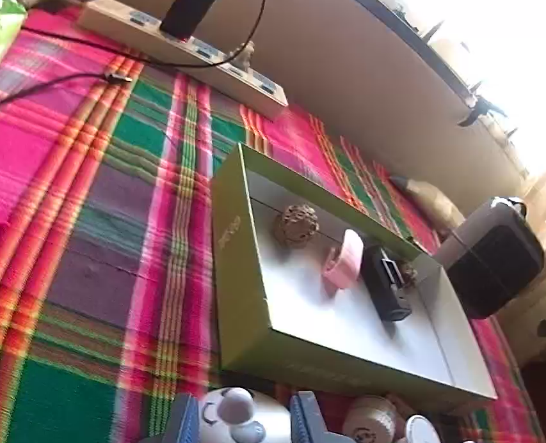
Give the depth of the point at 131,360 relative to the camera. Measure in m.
0.141 metres

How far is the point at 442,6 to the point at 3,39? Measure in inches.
25.8 inches

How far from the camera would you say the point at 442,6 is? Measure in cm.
57.6 centimetres

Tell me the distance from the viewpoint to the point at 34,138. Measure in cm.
19.3 centimetres

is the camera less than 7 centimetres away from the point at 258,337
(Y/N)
N

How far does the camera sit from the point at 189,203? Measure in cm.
23.7 centimetres

